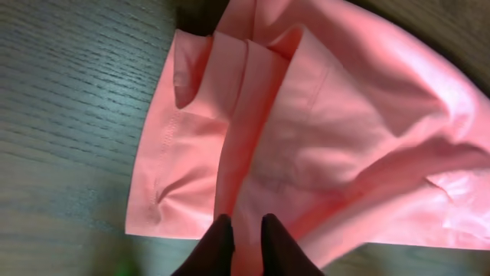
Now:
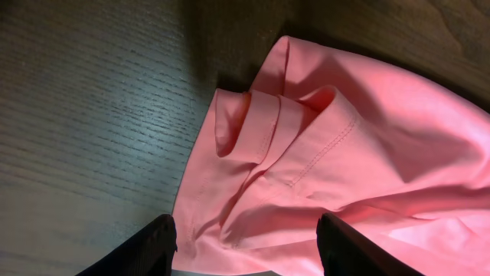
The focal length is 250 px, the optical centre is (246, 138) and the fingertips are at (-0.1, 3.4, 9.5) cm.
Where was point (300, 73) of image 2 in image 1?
[271, 13]
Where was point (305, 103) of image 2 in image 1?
[275, 50]
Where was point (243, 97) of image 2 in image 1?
[207, 42]
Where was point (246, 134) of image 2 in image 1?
[210, 81]
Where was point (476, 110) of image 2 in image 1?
[448, 64]
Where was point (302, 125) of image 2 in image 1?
[273, 78]
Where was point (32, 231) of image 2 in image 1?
out of view
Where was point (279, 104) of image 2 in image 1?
[247, 48]
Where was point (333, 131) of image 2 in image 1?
[309, 77]
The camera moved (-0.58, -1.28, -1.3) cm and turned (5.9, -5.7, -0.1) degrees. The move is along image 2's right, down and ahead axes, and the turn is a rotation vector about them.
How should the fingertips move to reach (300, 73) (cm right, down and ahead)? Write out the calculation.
Same point in image 1: (271, 13)
Lens distortion: small
Corrected for the turn = (271, 13) rotated by (-5.9, 5.7, 0.1) degrees = (295, 42)
Shift in y = 42 - 73 = -31 px
Pixels from centre = 42 - 138 = -96 px
Depth = (focal length * move down - pixels from centre * move ahead) / shift = (250 * (-1.28) - (-96) * (-1.3)) / (-31) = (-320 - 124.8) / (-31) = -444.8 / (-31) = 14.3 cm
Right of the camera = (x - centre x) * depth / focal length = (300 - 246) * 14.3 / 250 = 3.1 cm
Down from the camera = (y - centre y) * depth / focal length = (73 - 138) * 14.3 / 250 = -3.7 cm
From the fingertips = (right, down, depth) - fingertips = (3.1, -3.7, 14.3) - (-0.1, 3.4, 9.5) = (3.2, -7.1, 4.8) cm
Between the fingers? no
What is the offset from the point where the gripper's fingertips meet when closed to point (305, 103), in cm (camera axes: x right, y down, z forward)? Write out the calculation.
Same point in image 1: (275, 50)
Lens distortion: small
Corrected for the turn = (275, 50) rotated by (-5.9, 5.7, 0.1) degrees = (299, 77)
Shift in y = 77 - 103 = -26 px
Pixels from centre = 77 - 138 = -61 px
Depth = (focal length * move down - pixels from centre * move ahead) / shift = (250 * (-1.28) - (-61) * (-1.3)) / (-26) = (-320 - 79.3) / (-26) = -399.3 / (-26) = 15.4 cm
Right of the camera = (x - centre x) * depth / focal length = (305 - 246) * 15.4 / 250 = 3.6 cm
Down from the camera = (y - centre y) * depth / focal length = (103 - 138) * 15.4 / 250 = -2.2 cm
From the fingertips = (right, down, depth) - fingertips = (3.6, -2.2, 15.4) - (-0.1, 3.4, 9.5) = (3.7, -5.6, 5.9) cm
Between the fingers? no
